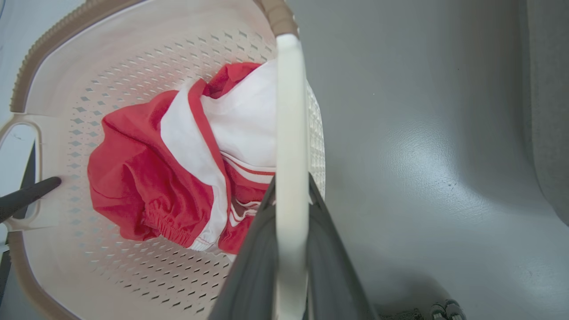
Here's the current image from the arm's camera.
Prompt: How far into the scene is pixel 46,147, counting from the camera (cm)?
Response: 20.1 cm.

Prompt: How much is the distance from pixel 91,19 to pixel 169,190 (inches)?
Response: 5.6 in.

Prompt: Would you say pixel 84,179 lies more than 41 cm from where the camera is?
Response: No.

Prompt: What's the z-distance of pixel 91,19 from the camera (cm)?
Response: 13.7 cm.

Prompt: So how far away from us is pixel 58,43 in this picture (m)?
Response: 0.147 m.

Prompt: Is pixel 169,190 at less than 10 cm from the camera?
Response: No.

